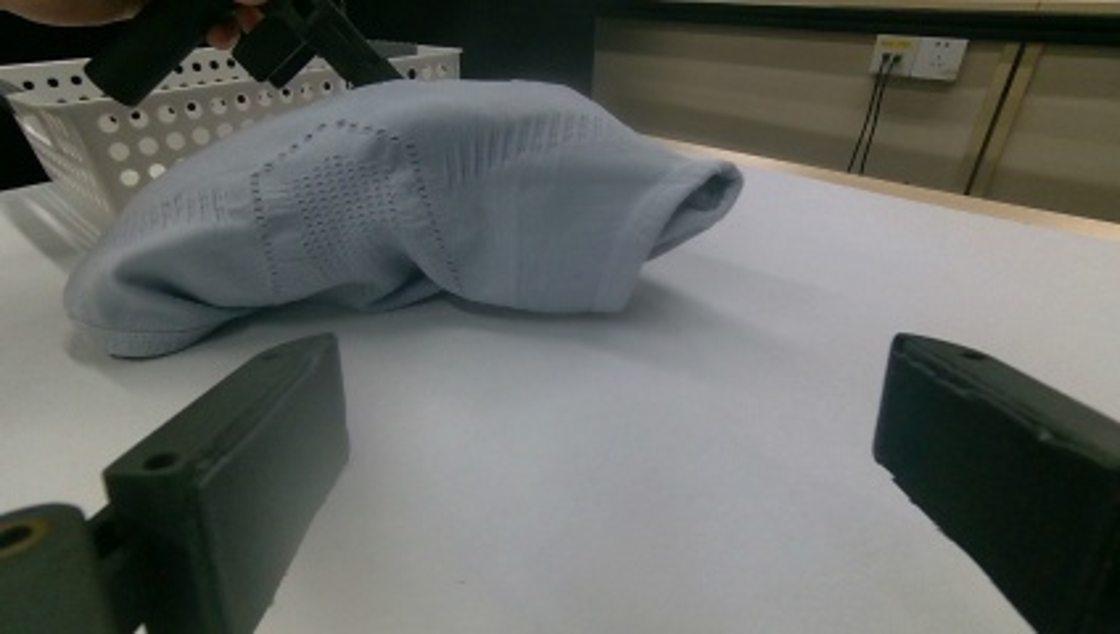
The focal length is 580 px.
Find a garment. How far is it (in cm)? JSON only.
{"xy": [397, 210], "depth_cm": 24.5}
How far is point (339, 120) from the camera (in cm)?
24.4
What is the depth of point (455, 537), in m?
0.171
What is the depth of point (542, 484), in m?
0.188
